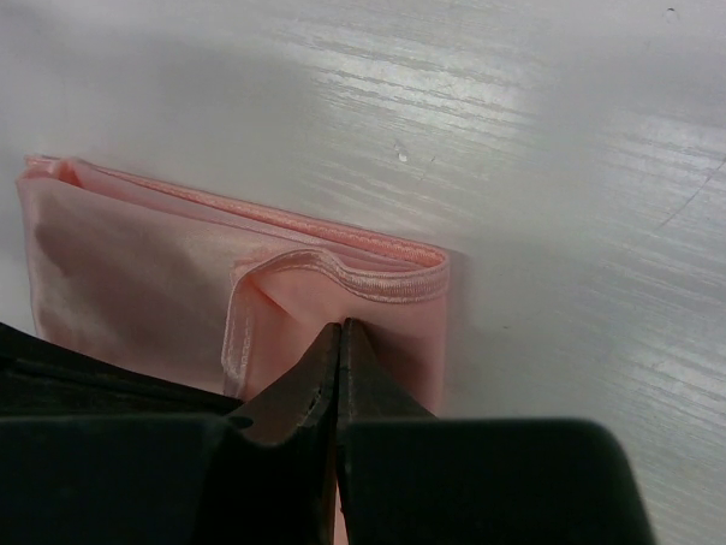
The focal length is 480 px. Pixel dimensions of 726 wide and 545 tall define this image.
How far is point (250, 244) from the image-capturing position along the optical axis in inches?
6.08

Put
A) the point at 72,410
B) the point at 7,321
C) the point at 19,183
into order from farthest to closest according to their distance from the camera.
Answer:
the point at 7,321
the point at 19,183
the point at 72,410

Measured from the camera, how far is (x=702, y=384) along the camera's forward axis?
12.1 cm

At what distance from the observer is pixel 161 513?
3.0 cm

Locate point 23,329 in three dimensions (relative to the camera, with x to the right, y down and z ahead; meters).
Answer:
(-0.159, 0.027, 0.220)

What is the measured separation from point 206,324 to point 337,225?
0.065 metres

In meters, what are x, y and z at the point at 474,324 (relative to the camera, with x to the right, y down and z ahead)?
(0.032, 0.015, 0.138)

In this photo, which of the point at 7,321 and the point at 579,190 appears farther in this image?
the point at 7,321

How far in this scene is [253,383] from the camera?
17.2 centimetres

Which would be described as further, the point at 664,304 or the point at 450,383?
the point at 450,383

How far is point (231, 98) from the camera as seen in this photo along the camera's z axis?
0.482ft

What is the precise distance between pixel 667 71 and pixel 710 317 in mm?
59

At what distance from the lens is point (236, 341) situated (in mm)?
166

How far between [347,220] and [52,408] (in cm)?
9.0

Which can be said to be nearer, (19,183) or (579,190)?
(579,190)

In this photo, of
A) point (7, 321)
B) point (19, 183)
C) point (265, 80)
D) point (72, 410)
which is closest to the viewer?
point (72, 410)

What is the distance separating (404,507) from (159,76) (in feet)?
0.534

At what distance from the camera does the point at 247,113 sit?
0.146 meters

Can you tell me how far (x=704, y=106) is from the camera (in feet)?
0.344

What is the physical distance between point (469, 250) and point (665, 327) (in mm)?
53

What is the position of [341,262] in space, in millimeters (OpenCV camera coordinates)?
(-6, -3, 143)

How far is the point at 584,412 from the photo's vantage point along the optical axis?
0.134 meters

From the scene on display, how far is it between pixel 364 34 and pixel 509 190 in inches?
2.25
